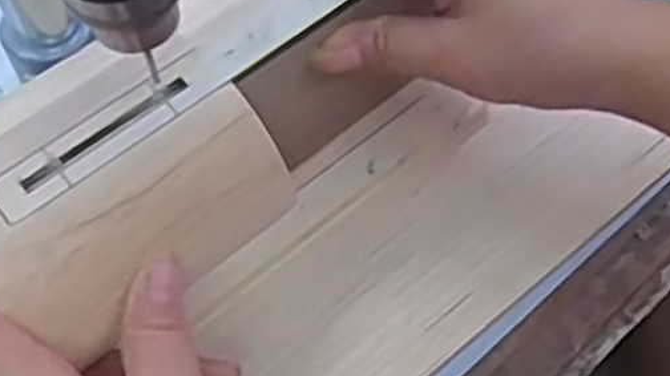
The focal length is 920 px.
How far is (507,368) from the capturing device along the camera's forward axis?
0.388 meters

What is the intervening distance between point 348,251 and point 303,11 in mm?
96

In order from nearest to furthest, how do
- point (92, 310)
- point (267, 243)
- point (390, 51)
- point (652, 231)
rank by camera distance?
point (92, 310), point (390, 51), point (267, 243), point (652, 231)

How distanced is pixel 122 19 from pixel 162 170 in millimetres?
57

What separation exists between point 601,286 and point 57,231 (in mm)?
238

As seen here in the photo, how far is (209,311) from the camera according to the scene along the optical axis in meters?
0.335

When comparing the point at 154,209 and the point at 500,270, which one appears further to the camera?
the point at 500,270

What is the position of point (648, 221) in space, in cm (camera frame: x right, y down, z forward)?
(14.1, 1.5, 41.9)

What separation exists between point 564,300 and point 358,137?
11.8 cm

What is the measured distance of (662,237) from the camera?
1.368 feet

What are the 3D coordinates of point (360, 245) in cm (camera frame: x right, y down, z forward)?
(1.0, 2.2, 35.8)

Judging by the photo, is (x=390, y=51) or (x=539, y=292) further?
(x=539, y=292)

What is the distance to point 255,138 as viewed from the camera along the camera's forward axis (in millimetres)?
301

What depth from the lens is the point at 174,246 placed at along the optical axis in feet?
0.962

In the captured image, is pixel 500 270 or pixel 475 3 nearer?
pixel 475 3

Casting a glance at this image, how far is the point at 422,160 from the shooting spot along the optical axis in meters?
0.371

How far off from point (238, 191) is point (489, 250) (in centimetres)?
11.1

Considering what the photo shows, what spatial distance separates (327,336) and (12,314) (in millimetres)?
119

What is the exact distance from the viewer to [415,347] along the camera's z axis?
1.136 feet

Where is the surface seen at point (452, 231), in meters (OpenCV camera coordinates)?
(0.046, 0.017, 0.364)

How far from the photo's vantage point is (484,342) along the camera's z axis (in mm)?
370

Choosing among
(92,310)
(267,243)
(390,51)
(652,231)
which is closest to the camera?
(92,310)

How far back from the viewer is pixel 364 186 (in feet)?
1.189
